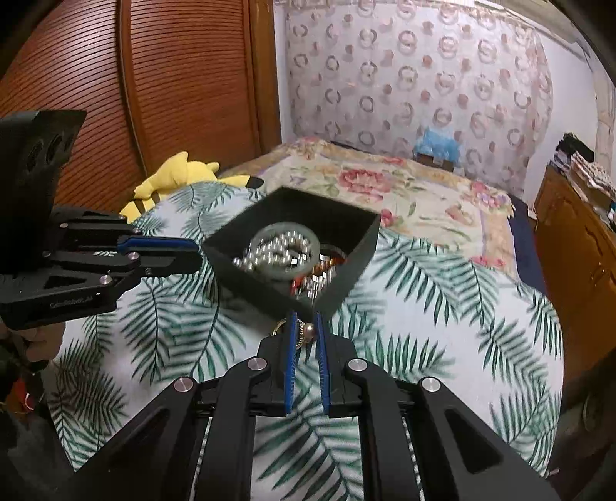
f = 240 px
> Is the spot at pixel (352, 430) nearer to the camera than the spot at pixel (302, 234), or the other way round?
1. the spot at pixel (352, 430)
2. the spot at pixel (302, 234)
1
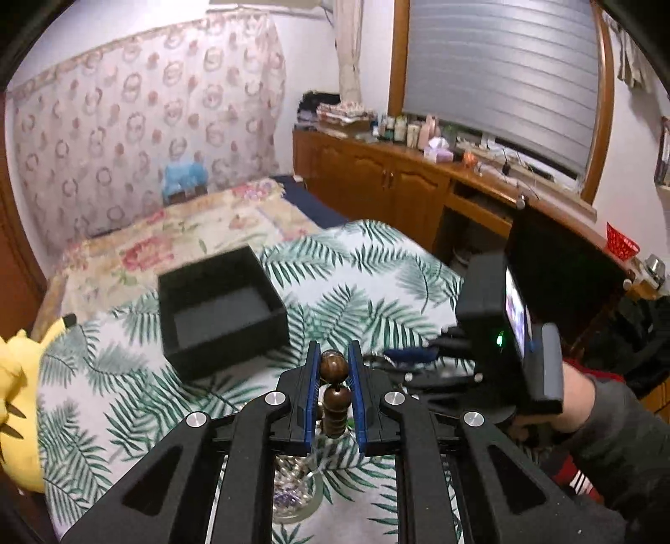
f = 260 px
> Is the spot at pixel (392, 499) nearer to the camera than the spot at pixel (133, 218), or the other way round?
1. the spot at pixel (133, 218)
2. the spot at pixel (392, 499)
2
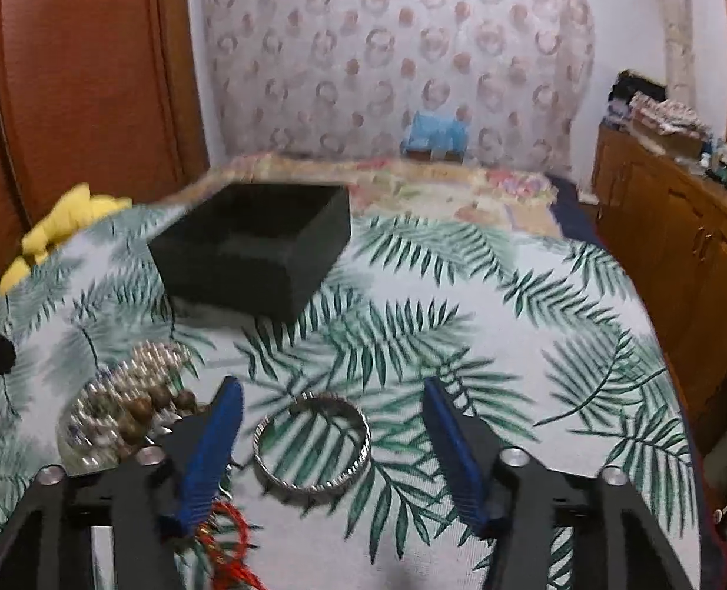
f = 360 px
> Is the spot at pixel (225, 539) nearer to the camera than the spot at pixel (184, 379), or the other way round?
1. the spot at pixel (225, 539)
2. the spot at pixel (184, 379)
1
